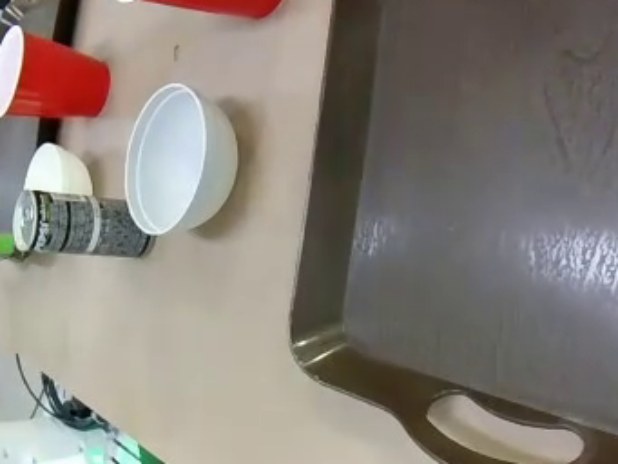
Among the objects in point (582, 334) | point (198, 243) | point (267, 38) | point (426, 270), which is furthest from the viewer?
point (198, 243)

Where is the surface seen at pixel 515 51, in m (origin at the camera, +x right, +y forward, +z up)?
(0.108, 0.323, 0.094)

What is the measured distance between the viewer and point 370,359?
1.227 feet

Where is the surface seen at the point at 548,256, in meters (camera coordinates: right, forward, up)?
(0.115, 0.302, -0.010)

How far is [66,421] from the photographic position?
0.921 m

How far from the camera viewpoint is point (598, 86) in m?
0.288

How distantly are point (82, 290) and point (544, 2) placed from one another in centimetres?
54.7

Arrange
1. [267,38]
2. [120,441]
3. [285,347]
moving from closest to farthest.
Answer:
[285,347], [267,38], [120,441]

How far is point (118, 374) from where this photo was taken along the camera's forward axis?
60.2 cm

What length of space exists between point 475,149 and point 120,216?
0.325m

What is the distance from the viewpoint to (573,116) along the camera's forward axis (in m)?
0.297

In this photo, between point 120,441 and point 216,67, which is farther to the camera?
point 120,441

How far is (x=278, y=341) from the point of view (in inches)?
17.29

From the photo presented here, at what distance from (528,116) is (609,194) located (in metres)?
0.059

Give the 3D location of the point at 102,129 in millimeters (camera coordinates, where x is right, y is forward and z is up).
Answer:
(-218, 677, 113)

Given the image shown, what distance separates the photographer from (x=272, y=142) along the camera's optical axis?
466 mm

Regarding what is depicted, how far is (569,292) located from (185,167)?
0.338 meters

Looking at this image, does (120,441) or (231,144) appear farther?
(120,441)

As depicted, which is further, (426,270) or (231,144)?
(231,144)

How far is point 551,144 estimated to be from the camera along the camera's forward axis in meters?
0.305

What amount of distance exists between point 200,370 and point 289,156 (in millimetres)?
182

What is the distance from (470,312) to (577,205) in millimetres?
79

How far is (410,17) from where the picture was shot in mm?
377
